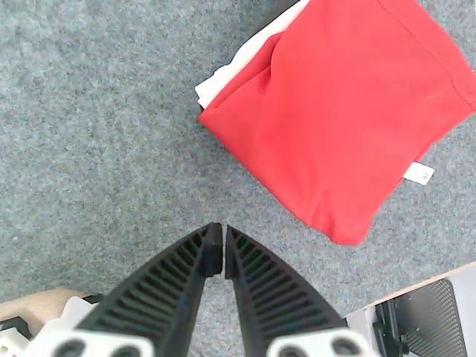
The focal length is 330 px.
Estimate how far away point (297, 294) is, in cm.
9.5
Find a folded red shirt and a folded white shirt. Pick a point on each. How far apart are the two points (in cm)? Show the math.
Folded red shirt: at (342, 111), depth ≈ 23.4 cm
Folded white shirt: at (230, 71), depth ≈ 24.4 cm
Difference across the image ≈ 8.4 cm
Depth difference = 24.4 − 23.4 = 1.0 cm
Distance = √(difference across the image² + depth difference²) = √(8.4² + 1.0²) = 8.5 cm
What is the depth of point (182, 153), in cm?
26.7
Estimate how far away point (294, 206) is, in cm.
24.4
